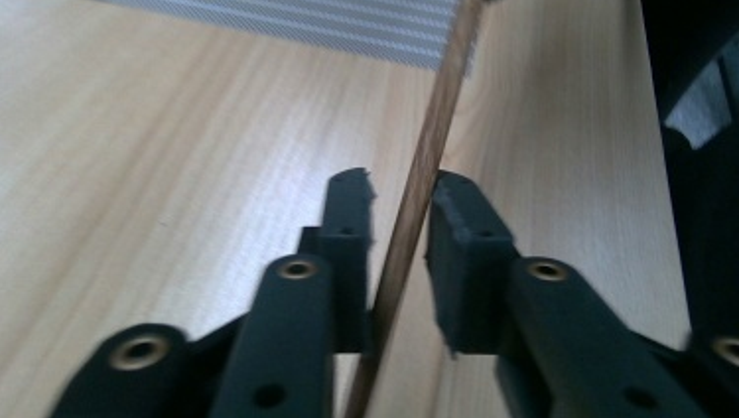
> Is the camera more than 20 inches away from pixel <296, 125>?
No.
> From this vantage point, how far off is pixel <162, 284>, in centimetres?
15.5
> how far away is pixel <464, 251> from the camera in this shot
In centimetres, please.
7.9
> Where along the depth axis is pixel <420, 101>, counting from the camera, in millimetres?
208
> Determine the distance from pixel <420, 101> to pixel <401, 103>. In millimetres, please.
10
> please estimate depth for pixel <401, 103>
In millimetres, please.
207
